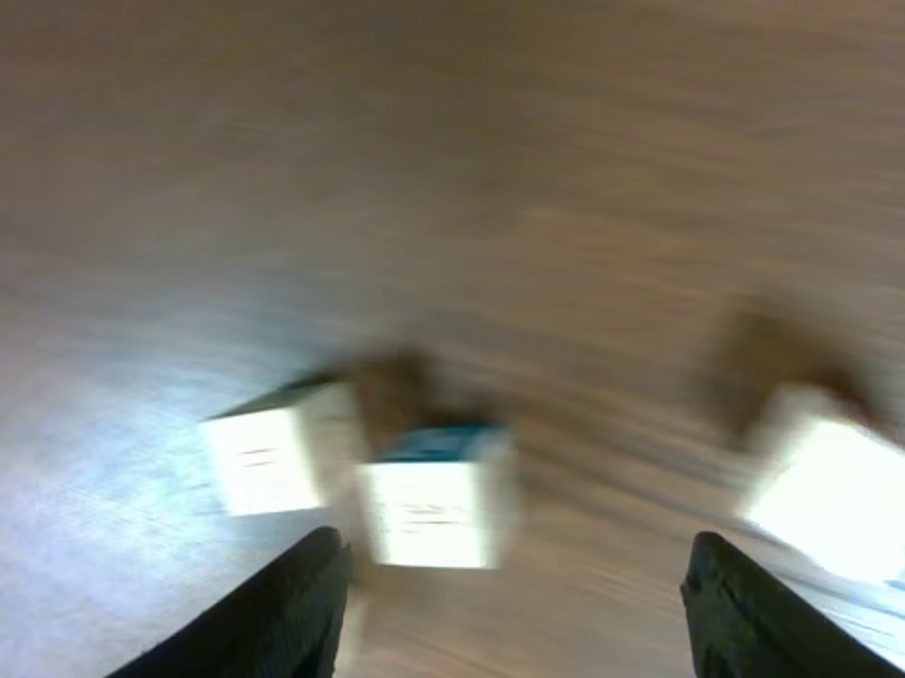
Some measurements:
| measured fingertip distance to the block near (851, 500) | 9 cm |
